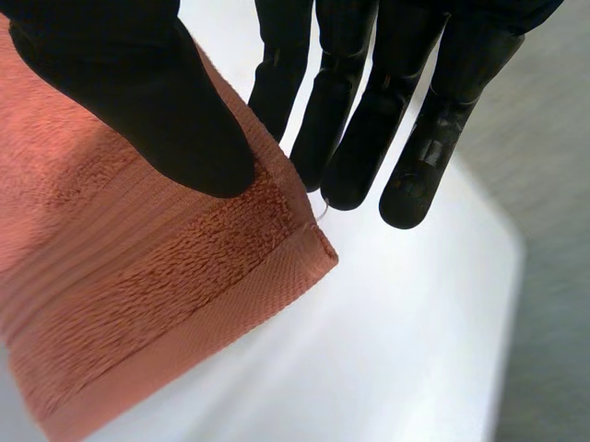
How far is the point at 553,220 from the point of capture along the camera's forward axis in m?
0.61

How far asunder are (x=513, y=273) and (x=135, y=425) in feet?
1.99

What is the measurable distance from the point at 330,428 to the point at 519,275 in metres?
0.58

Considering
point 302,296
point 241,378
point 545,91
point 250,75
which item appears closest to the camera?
point 241,378

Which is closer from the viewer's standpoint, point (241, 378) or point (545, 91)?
point (241, 378)

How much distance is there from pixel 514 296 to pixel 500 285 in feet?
0.68

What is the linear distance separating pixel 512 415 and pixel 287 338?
2.832 ft

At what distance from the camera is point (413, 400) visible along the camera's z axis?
33.1 centimetres

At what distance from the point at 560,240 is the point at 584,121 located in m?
0.20

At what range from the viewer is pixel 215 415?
221 mm

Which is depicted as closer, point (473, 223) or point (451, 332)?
point (451, 332)

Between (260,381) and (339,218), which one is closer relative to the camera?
(260,381)

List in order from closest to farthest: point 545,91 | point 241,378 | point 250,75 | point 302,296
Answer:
1. point 241,378
2. point 302,296
3. point 250,75
4. point 545,91

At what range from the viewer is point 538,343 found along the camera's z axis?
0.72 meters

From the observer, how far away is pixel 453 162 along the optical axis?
24.98 inches

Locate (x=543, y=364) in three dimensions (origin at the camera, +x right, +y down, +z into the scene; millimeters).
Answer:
(517, 301, 739)

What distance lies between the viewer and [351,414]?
11.12 inches

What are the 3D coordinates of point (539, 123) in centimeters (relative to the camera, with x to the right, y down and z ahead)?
(38.4, -14.6, 55.6)

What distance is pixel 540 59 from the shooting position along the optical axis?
20.49 inches

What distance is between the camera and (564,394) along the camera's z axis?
29.32 inches

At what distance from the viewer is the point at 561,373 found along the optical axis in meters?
0.73

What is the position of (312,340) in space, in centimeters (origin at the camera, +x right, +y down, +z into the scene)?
(1.6, 9.7, 28.9)
